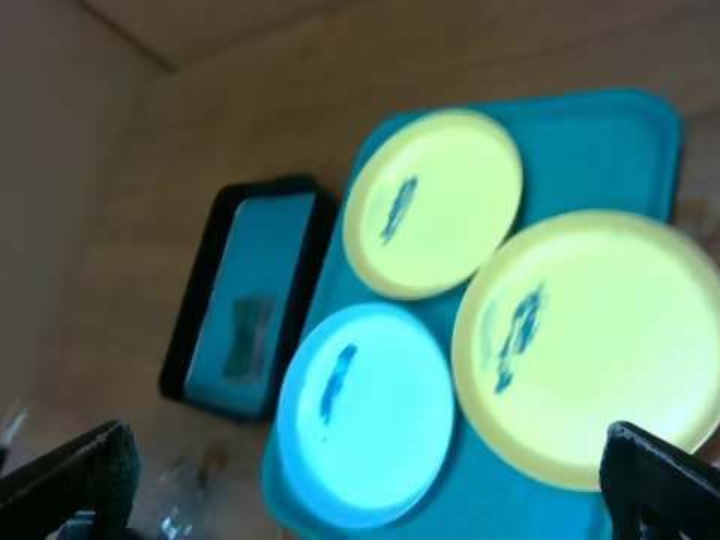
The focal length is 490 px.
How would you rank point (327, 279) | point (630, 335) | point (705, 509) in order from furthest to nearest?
1. point (327, 279)
2. point (630, 335)
3. point (705, 509)

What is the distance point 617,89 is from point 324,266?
30.5 centimetres

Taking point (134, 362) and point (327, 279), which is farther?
point (134, 362)

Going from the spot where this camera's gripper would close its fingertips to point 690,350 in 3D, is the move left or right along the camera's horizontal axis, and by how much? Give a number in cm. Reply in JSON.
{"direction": "right", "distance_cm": 20.4}

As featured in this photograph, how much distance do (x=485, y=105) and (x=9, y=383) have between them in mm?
949

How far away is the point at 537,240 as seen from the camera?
36.3cm

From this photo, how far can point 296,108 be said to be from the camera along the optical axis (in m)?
0.657

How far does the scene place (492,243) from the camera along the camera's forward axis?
15.77 inches

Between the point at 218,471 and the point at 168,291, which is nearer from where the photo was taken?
the point at 218,471

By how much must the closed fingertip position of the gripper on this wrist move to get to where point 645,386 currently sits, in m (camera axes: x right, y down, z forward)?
(0.181, 0.040, 0.211)

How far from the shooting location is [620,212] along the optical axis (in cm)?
35.0

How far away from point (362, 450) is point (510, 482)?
5.21 inches

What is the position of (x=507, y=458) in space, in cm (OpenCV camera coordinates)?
(10.4, 13.2, 33.9)

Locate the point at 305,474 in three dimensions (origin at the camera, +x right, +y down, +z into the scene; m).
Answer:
(-0.050, 0.189, 0.449)

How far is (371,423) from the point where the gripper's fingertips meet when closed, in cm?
34.3

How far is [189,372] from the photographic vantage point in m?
0.603

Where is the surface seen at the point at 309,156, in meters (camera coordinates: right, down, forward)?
(-0.062, -0.140, 0.604)

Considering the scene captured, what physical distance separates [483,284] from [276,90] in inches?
18.59

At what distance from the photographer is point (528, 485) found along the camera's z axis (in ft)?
1.092

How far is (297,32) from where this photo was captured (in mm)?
721

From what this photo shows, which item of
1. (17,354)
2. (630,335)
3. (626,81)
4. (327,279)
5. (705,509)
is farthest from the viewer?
(17,354)

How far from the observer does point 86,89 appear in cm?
91.6

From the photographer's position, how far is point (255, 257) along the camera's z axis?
59.6 cm

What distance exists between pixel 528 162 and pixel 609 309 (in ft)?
0.479

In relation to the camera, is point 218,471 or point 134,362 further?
point 134,362

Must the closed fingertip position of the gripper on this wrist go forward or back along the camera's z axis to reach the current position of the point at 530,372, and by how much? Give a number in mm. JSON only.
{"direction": "forward", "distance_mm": 258}

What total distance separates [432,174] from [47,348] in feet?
2.633
